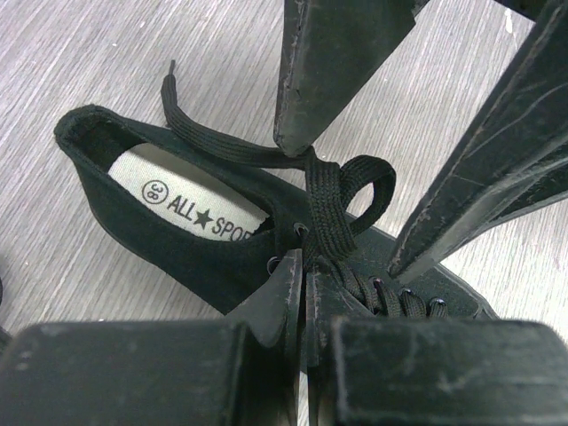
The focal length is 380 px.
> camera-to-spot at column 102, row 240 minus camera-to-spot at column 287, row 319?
About 13.3 cm.
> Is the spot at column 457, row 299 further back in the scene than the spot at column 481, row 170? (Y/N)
Y.
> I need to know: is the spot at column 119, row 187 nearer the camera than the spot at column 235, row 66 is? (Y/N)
Y.
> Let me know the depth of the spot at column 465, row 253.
About 22.9 cm.
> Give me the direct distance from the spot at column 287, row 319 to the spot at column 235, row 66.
About 20.2 cm.
